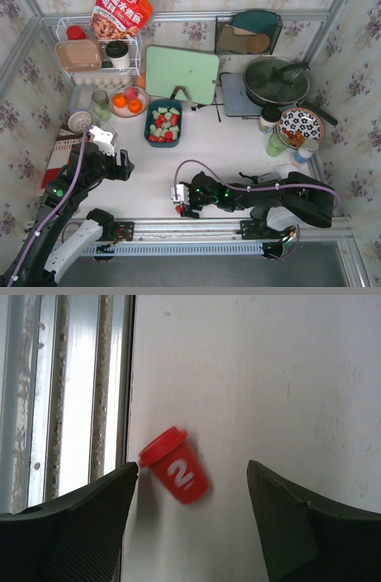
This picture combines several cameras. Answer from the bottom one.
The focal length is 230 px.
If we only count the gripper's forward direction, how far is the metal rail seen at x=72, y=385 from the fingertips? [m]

0.047

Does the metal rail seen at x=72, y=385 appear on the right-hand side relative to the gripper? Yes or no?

No

